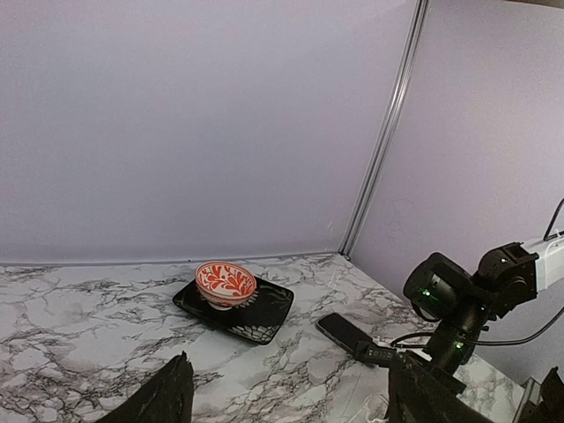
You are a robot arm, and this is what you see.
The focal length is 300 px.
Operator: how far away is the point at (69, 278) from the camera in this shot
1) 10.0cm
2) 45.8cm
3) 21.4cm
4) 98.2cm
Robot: 2)
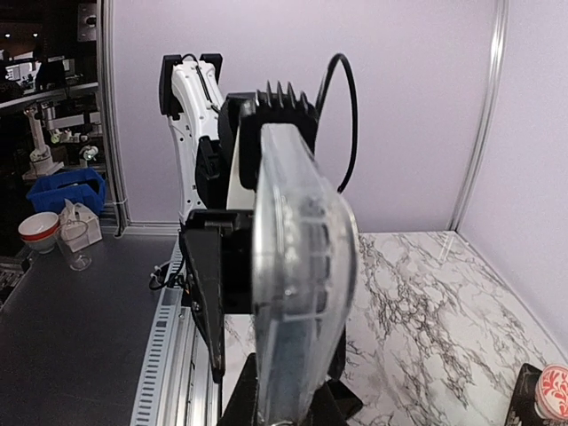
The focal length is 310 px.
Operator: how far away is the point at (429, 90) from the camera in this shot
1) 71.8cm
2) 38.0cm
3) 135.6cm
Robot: 1)
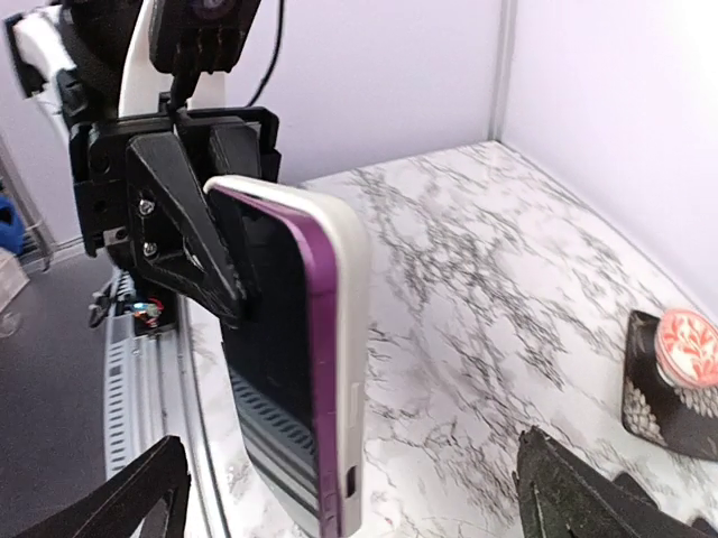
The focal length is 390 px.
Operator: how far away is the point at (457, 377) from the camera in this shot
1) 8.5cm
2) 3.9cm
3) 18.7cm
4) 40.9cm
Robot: 4)
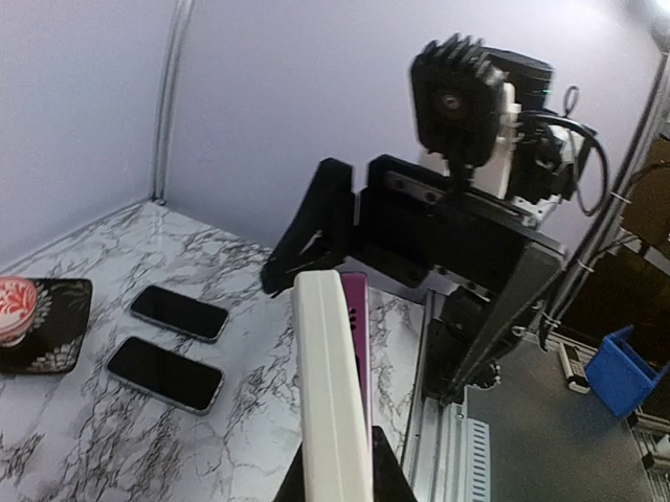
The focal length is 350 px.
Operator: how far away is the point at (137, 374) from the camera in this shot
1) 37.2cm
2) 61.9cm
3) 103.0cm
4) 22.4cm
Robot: 1)
